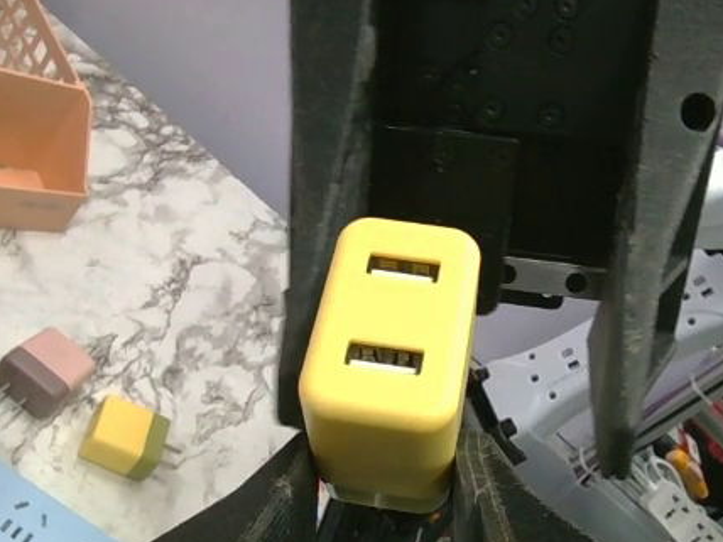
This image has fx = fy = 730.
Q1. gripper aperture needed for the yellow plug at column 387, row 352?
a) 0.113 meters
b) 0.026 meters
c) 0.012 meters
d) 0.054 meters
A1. b) 0.026 meters

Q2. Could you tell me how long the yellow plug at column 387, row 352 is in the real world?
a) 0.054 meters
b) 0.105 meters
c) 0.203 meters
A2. a) 0.054 meters

